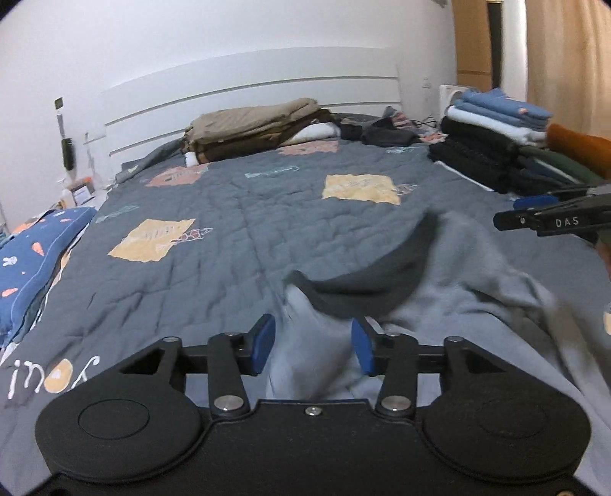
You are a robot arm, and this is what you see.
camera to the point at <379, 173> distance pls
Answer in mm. I'd say 829mm.
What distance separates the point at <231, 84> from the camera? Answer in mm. The point at <231, 84> sits about 1269mm away.
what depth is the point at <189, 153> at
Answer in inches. It's roughly 44.0in from the lens.
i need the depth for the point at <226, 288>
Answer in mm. Estimated at 426mm.
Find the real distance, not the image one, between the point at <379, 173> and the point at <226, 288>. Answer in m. They're about 0.600m apart.
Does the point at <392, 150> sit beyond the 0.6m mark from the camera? Yes
